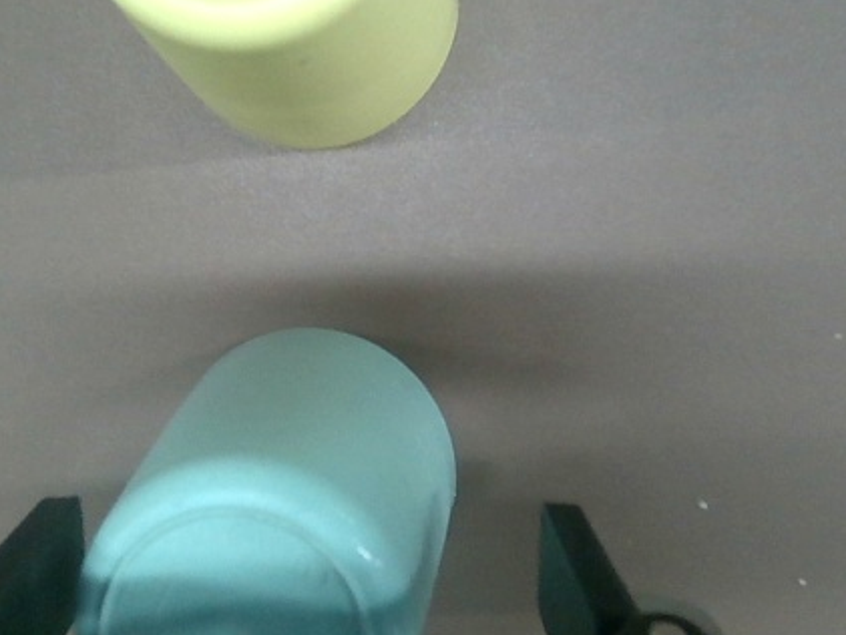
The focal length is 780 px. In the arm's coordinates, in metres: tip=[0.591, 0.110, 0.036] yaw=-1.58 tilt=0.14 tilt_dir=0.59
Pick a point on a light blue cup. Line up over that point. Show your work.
Light blue cup: at (260, 567)
Going straight down, the gripper lands at: (319, 523)
Gap right in the picture ≈ -0.003 m
Gap up in the picture ≈ 0.011 m, after correcting for the viewing angle (in raw pixels, the point is below the landing spot)
Picture right, in the arm's axes = (cos(yaw), sin(yaw)) = (cos(-1.58), sin(-1.58)) = (-0.009, -1.000)
Picture up, in the arm's axes = (-sin(yaw), cos(yaw)) = (1.000, -0.009)
Move = gap right × picture right + gap up × picture up = -0.003 × (-0.009, -1.000) + 0.011 × (1.000, -0.009) = (0.011, 0.003) m
Goal = tip + move = (0.591, 0.110) + (0.011, 0.003) = (0.602, 0.113) m
Length of the move = √(0.011² + 0.003²) = 0.011 m
Lined up to begin with (within 0.02 m)? 0.011 < 0.02, so yes
